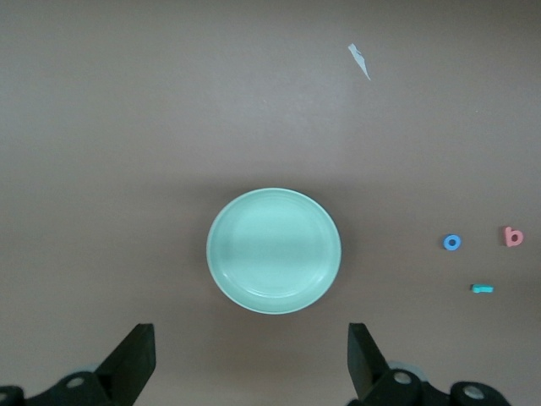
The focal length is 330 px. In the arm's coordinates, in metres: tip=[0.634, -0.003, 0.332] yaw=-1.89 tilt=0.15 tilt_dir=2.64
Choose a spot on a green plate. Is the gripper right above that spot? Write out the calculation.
Green plate: pixel (275, 249)
Going straight down, the gripper lands at: (272, 196)
Error right in the image ≈ 0.002 m
Error up in the image ≈ -0.087 m
Image right, in the arm's axes = (cos(yaw), sin(yaw)) = (cos(-1.89), sin(-1.89)) = (-0.314, -0.949)
Image up, in the arm's axes = (-sin(yaw), cos(yaw)) = (0.949, -0.314)
Move = error right · image right + error up · image up = 0.002 · (-0.314, -0.949) + (-0.087) · (0.949, -0.314) = (-0.083, 0.025) m
New position = tip + move = (0.634, -0.003) + (-0.083, 0.025) = (0.551, 0.022) m
Length of the move = √((-0.083)² + 0.025²) = 0.087 m
Lined up (within 0.02 m)? 0.087 ≥ 0.02, so no
